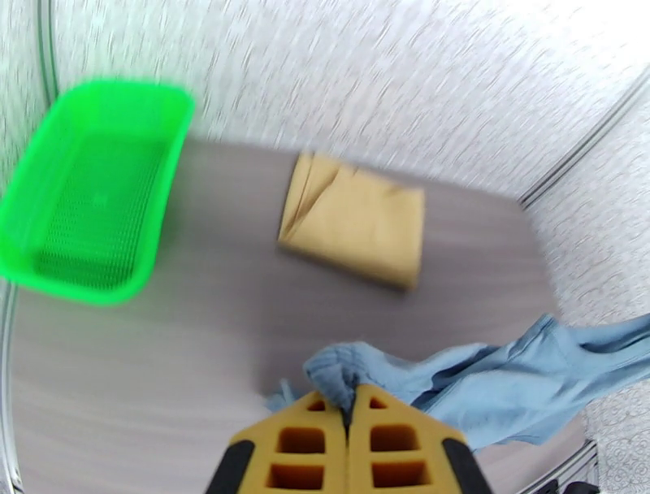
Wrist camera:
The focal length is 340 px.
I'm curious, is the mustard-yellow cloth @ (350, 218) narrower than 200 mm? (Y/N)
N
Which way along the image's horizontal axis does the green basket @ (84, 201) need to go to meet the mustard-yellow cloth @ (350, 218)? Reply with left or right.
right
